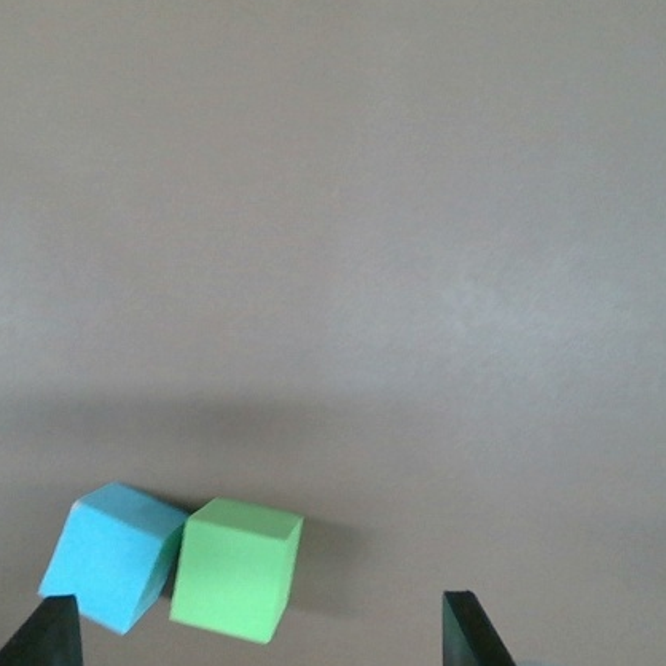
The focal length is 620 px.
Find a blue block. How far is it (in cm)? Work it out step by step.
Position in the image: (117, 548)
Edges: (85, 616), (141, 493)
Apparent size = sqrt((141 - 85)^2 + (616 - 493)^2) = 135 px
True size: about 8.0 cm
Distance from the camera = focal length * true size / apparent size = 620 * 8.0 / 135 = 36.7 cm
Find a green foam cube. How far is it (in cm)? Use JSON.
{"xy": [238, 556], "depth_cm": 34.4}
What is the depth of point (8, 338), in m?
0.42
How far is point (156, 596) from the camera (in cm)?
40.1
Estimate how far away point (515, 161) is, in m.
0.39
